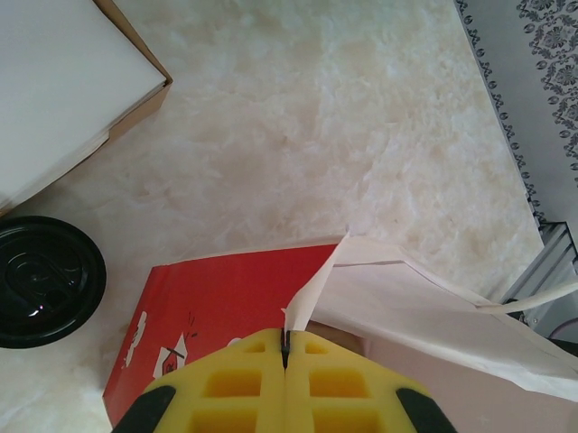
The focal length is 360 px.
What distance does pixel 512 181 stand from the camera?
57.4 centimetres

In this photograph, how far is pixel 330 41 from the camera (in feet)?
1.37

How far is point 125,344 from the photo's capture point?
0.28 m

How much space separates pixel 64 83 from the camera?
9.82 inches

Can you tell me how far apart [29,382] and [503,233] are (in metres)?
0.62

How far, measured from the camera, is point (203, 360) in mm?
74

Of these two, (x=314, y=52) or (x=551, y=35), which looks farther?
(x=551, y=35)

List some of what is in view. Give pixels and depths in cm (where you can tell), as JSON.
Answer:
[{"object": "desk", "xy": [316, 126], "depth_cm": 40.0}, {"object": "bag", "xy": [212, 302]}]

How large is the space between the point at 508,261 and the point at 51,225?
605 mm

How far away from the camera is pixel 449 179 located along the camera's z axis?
50.1 cm

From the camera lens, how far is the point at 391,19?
18.40 inches

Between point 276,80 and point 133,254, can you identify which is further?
point 276,80

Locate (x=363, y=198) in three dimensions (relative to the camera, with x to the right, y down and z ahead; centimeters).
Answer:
(9.6, -2.6, 42.6)

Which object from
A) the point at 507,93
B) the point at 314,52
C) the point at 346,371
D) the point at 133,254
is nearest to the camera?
the point at 346,371

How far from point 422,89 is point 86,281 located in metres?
0.46

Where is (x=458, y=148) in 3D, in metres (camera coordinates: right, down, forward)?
(0.256, -0.104, 0.515)

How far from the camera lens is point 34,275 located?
24.9cm

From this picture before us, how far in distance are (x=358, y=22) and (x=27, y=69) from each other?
36.4cm
